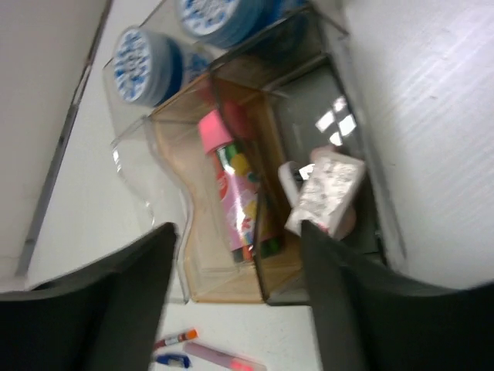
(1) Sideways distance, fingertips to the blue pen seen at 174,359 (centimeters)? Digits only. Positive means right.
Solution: -8.8
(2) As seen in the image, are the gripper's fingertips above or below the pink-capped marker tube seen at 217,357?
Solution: Above.
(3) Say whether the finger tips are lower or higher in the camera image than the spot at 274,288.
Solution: Higher.
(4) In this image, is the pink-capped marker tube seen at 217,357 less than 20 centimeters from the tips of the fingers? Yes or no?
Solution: No.
